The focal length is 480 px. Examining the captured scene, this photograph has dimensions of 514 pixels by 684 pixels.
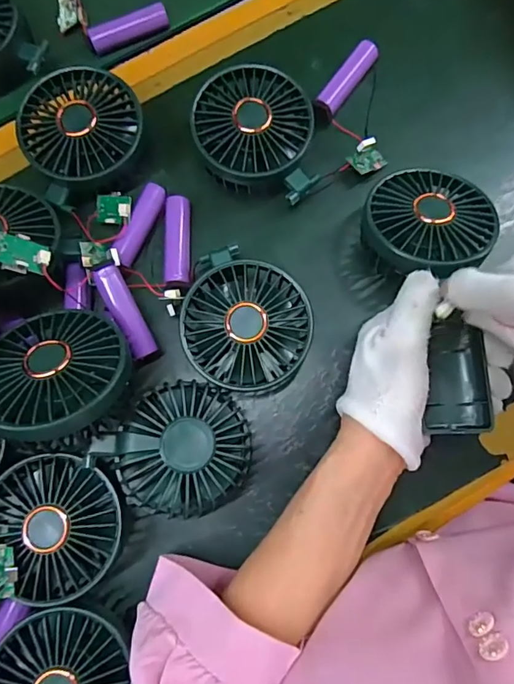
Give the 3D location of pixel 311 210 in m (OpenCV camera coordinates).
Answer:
(0.043, -0.103, 0.371)

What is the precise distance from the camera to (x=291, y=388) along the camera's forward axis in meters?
0.35

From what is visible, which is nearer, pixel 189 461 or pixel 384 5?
pixel 189 461

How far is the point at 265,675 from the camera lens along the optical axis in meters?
0.25

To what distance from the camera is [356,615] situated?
10.26 inches

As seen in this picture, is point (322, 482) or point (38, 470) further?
point (38, 470)

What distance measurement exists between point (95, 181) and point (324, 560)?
0.974 ft

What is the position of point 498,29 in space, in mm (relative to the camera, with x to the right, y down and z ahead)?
(205, -266, 396)

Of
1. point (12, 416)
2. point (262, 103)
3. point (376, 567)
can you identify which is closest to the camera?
point (12, 416)

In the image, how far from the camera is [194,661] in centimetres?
26.0

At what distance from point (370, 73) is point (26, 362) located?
1.119ft

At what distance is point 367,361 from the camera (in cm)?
28.1

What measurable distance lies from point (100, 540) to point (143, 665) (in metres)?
0.07

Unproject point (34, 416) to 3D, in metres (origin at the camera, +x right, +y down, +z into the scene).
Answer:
(-0.119, 0.040, 0.259)

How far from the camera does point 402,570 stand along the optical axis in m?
0.28

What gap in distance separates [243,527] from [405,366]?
0.531 feet

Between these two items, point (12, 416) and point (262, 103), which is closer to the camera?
point (12, 416)

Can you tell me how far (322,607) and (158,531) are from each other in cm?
12.9

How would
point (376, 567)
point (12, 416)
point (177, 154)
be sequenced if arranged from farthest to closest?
point (177, 154) → point (376, 567) → point (12, 416)

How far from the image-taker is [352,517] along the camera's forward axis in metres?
0.28

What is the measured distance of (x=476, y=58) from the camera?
0.39 meters

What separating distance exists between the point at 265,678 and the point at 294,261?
0.26m

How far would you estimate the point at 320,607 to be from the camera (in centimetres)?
27.4
